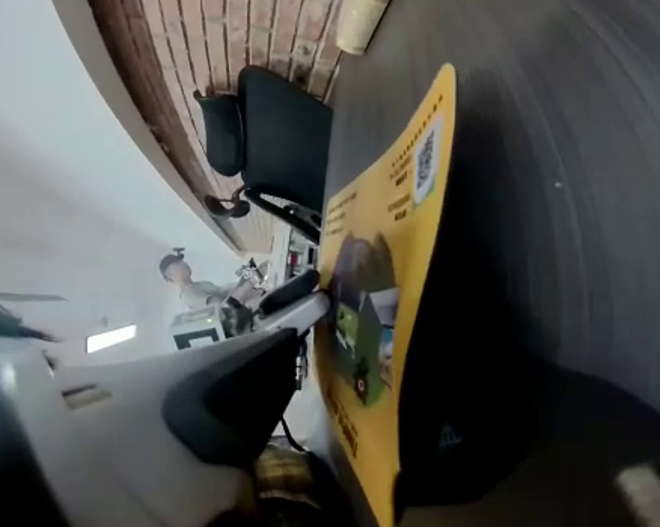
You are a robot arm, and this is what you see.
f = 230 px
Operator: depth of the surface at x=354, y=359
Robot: 17.9 centimetres
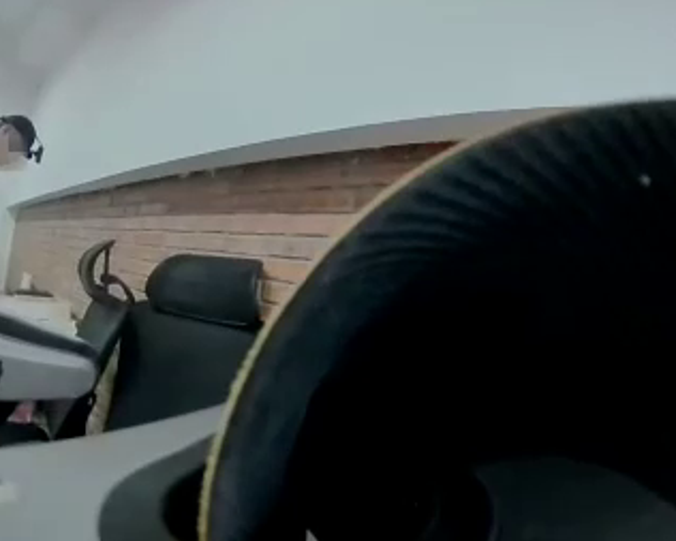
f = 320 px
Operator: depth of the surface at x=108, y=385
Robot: 81.1 centimetres
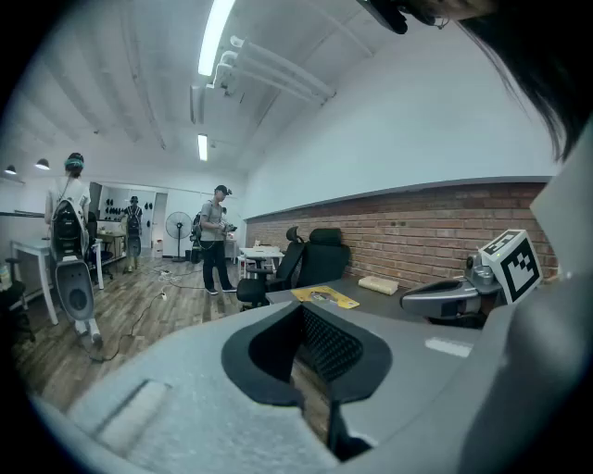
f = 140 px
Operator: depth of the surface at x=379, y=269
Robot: 97.0 centimetres
